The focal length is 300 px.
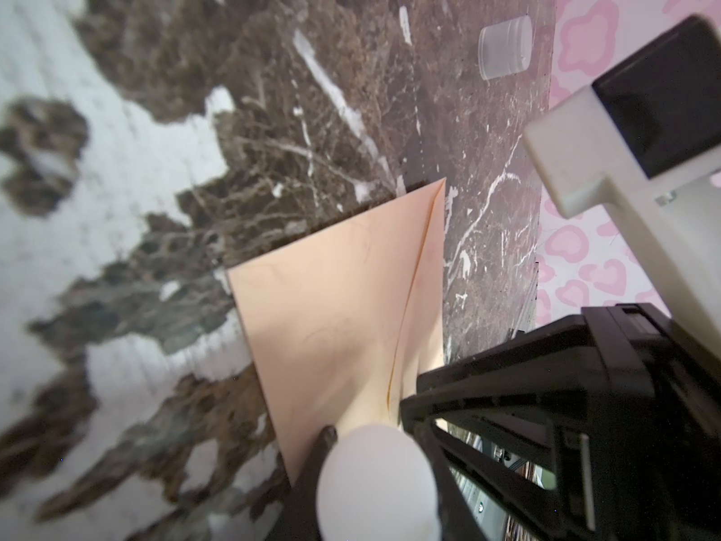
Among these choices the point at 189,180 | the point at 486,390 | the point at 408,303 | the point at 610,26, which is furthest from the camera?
the point at 610,26

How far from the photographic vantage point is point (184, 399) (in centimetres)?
6.1

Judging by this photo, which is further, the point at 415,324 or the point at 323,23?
the point at 415,324

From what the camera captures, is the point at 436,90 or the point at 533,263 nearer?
the point at 436,90

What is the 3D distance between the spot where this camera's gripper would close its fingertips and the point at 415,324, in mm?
57

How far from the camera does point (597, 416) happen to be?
0.08 meters

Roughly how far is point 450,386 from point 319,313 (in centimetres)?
6.7

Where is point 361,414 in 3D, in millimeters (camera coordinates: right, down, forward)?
(0, 49, 111)

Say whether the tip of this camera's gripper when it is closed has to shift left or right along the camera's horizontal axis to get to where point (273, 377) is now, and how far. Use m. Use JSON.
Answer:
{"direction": "left", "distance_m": 0.025}

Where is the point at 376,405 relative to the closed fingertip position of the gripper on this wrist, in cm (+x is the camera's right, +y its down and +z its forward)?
(0.3, -0.1, 2.5)

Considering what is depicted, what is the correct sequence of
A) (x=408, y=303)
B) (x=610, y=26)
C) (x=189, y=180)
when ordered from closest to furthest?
(x=189, y=180)
(x=408, y=303)
(x=610, y=26)

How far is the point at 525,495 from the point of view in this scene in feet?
0.34

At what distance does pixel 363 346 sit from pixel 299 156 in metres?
0.06

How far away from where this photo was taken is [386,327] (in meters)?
0.12

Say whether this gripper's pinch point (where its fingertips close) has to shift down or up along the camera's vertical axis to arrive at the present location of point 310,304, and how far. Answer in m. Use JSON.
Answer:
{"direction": "up", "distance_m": 0.042}

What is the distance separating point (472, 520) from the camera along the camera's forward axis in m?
0.06

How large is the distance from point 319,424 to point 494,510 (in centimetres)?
35.6

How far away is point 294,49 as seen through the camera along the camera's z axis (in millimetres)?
72

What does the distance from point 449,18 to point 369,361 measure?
0.15 metres

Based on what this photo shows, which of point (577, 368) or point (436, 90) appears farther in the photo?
point (436, 90)

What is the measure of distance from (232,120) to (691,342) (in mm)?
136

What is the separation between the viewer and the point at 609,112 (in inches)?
3.14

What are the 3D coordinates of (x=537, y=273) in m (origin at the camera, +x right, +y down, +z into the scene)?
(0.365, 0.006, 0.605)

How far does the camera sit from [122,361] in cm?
5.2

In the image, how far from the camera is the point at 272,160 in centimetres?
7.1

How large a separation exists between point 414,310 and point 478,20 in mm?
159

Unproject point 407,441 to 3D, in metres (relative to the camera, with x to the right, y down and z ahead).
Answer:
(0.010, 0.035, 0.066)
